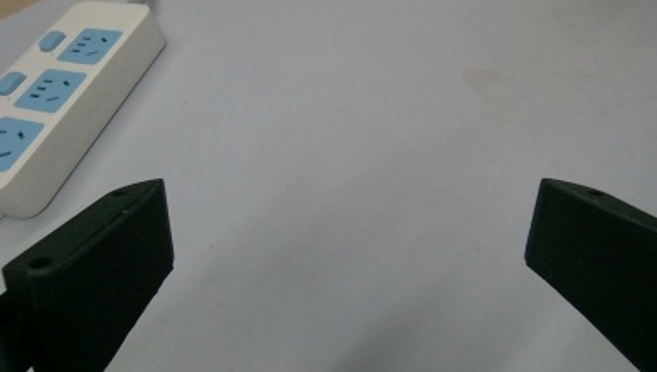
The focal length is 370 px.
Prompt: Can you tell if the spot at 240,32 is more than 10 centimeters away from the camera?
Response: Yes

Prompt: Can you tell if the spot at 319,116 is more than 10 centimeters away from the camera?
Response: Yes

Prompt: Can you tell if the spot at 76,140 is more than 8.9 centimeters away from the camera?
Response: Yes

Prompt: Can you tell if the spot at 273,189 is more than 40 centimeters away from the camera?
Response: No

Prompt: Can you tell if the spot at 518,310 is more than 29 centimeters away from the camera?
Response: No

Prompt: Can you tell if the spot at 656,24 is more than 50 centimeters away from the camera?
Response: No

Prompt: How long would a straight line from the spot at 396,362 to the spot at 240,32 be? No need to be exact.
Response: 25 centimeters

